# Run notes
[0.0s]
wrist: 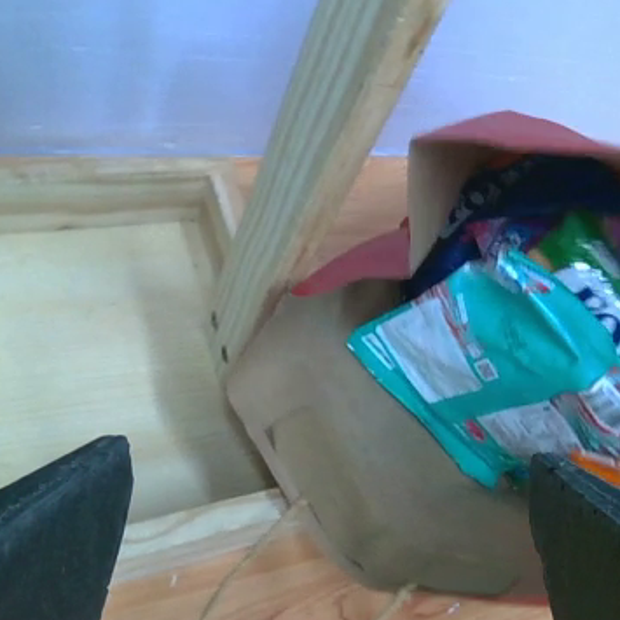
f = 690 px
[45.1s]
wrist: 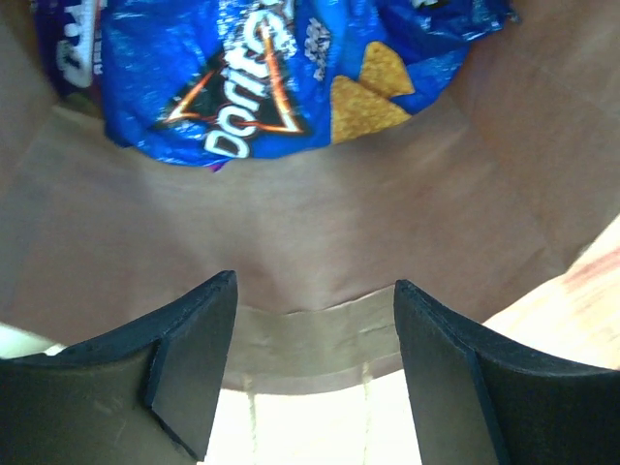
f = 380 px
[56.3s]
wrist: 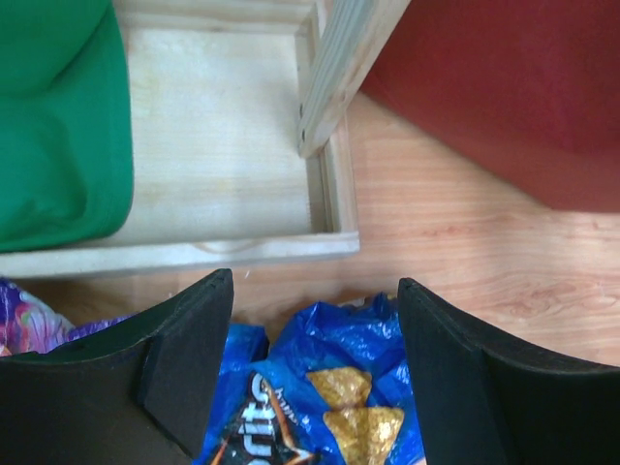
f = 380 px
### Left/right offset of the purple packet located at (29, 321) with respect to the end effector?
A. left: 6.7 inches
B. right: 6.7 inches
A. left: 6.7 inches

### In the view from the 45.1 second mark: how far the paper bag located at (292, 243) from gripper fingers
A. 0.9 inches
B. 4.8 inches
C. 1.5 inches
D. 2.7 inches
B. 4.8 inches

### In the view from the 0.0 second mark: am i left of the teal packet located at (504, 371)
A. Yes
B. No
A. Yes

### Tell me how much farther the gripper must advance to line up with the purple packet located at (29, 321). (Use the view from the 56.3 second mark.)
0.7 inches.

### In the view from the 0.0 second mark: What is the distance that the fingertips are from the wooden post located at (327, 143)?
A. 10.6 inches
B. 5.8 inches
B. 5.8 inches

